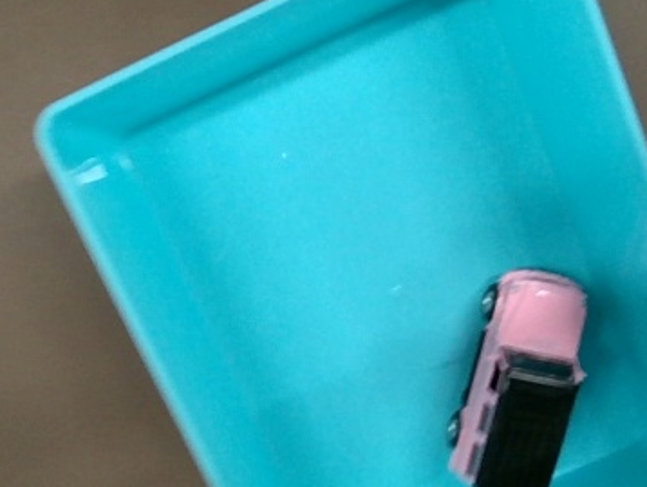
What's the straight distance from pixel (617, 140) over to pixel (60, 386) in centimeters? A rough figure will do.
Just about 33 centimeters.
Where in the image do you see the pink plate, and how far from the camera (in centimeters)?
I can't spot any pink plate.
